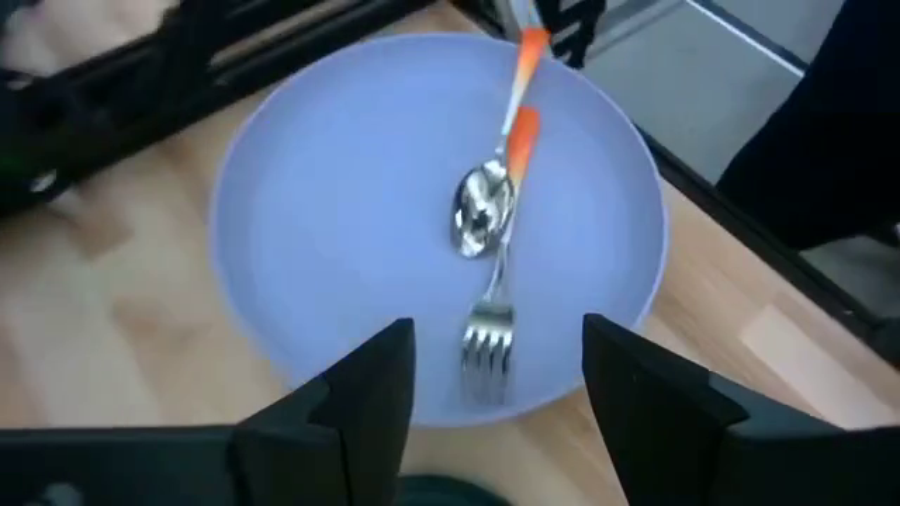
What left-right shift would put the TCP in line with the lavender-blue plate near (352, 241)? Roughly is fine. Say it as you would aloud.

Seven centimetres to the left.

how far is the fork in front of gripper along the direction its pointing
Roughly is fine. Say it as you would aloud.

Eleven centimetres.

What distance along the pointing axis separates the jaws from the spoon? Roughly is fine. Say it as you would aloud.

Fifteen centimetres.

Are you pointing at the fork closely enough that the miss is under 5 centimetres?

No.

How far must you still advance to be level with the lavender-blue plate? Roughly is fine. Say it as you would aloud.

Fifteen centimetres.

